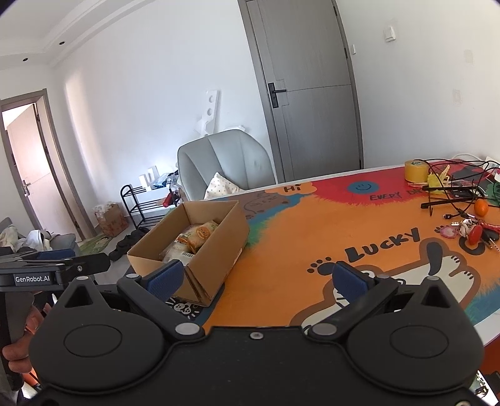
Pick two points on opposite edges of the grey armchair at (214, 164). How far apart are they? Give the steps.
Actual size ~ 44.3 cm
Edges: (179, 172), (267, 153)
Size in the image = sqrt((267 - 179)**2 + (172 - 153)**2) = 90 px
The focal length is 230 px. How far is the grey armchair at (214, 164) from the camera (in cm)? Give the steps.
Depth = focal length * actual size / size in the image = 230 * 44.3 / 90 = 113.2 cm
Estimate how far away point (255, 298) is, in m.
0.368
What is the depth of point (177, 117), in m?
2.010
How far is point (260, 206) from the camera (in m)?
0.663
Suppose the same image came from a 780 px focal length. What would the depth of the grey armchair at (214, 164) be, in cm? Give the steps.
Depth = focal length * actual size / size in the image = 780 * 44.3 / 90 = 383.9 cm
